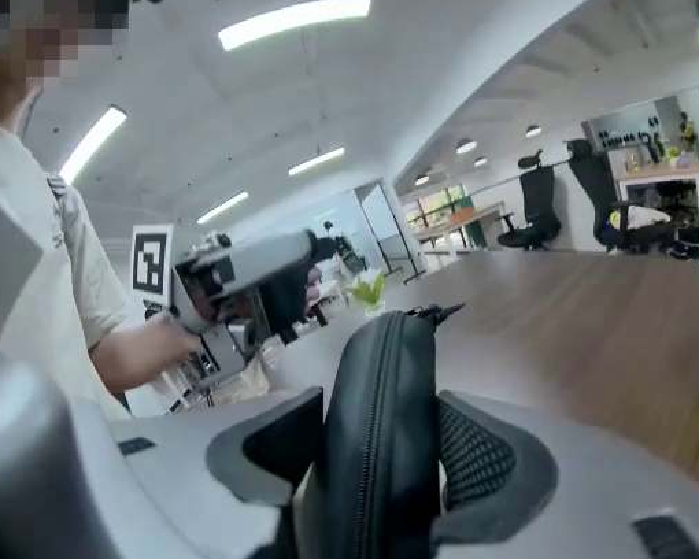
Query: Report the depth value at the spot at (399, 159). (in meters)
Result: approximately 4.388m
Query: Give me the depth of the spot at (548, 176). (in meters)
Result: approximately 1.265m
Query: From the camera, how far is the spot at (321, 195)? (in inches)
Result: approximately 212.8in
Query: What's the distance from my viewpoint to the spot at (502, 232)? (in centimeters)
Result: approximately 233.6cm
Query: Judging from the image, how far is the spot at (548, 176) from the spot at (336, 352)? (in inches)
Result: approximately 90.0in
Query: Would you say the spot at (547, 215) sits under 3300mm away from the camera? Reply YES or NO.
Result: YES
